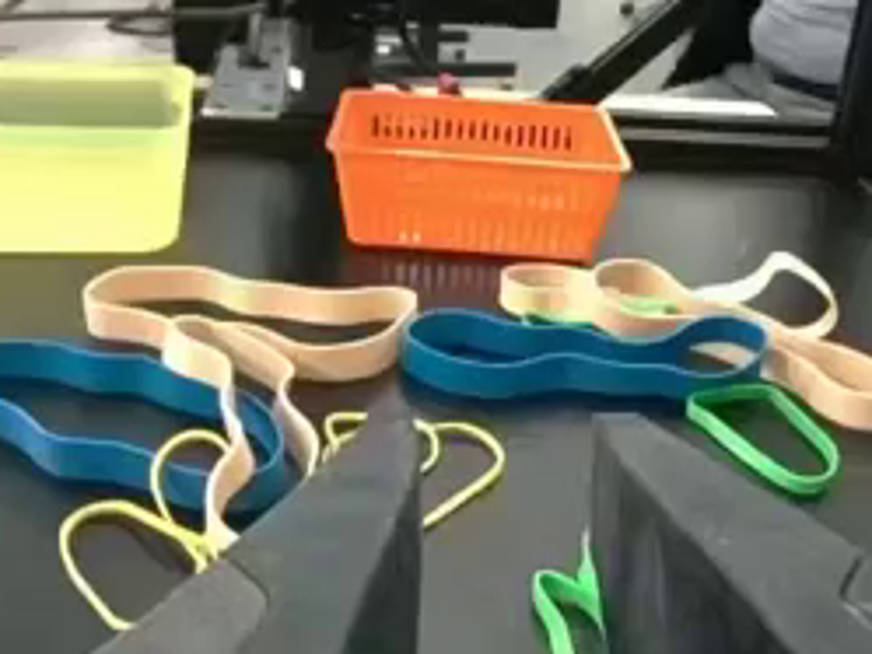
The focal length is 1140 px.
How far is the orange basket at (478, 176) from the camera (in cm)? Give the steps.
Actual span ≈ 14.0 cm
Edges: (339, 166), (618, 186)
Apparent span = √((618 - 339)² + (186 - 166)²) = 280 px
Depth = focal length · actual span / apparent span = 1140 · 14.0 / 280 = 57.0 cm
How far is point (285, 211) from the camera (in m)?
0.632
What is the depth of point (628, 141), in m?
0.762
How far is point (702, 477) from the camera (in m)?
0.088
